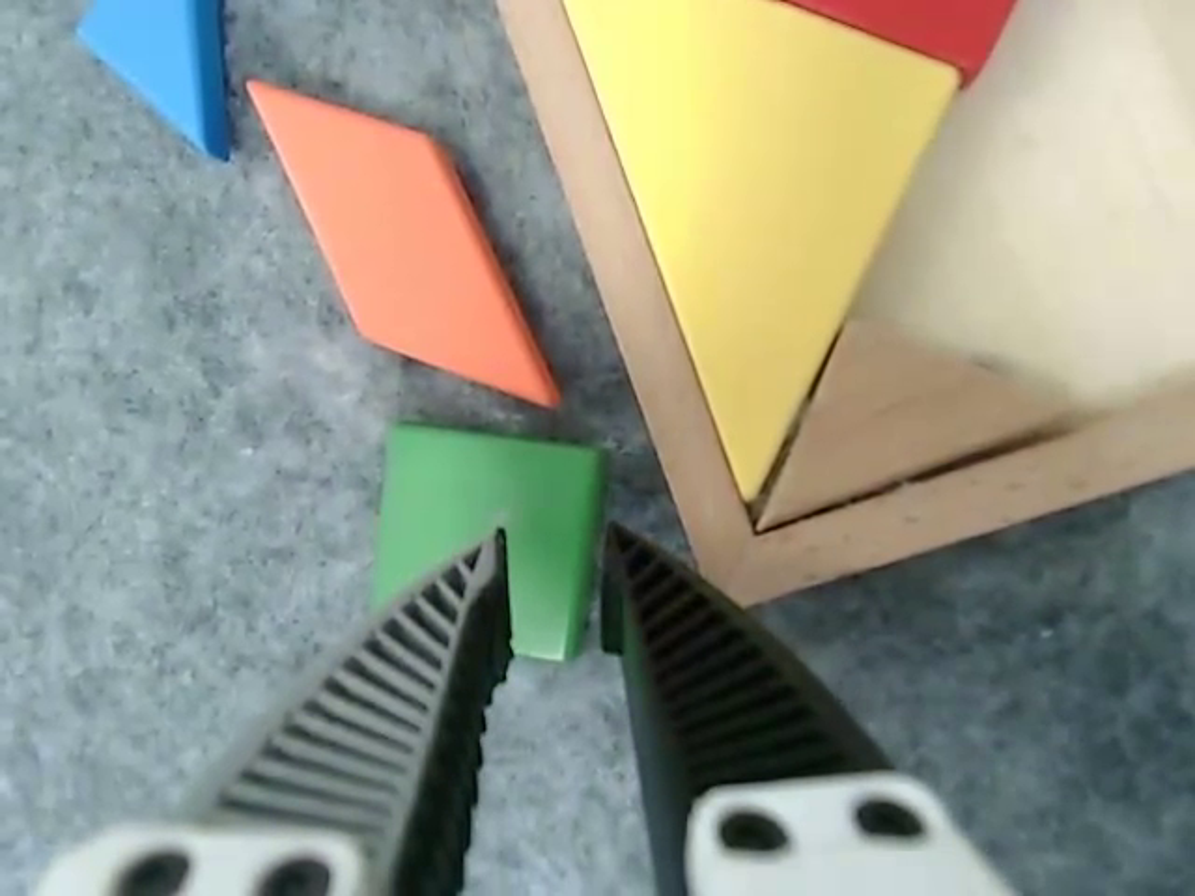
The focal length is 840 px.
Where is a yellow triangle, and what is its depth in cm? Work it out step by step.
Pixel: (770, 126)
Opposite edges: (655, 251), (918, 156)
Apparent size = sqrt((918 - 655)^2 + (251 - 156)^2) = 280 px
Physical size ≈ 4.0 cm
Distance from the camera = focal length * physical size / apparent size = 840 * 4.0 / 280 = 12.0 cm
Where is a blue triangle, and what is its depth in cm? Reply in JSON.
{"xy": [163, 45], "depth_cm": 14.4}
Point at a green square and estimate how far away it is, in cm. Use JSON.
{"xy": [458, 484], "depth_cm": 13.6}
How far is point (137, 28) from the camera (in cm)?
14.5
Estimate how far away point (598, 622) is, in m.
0.145
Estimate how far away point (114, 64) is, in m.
0.146
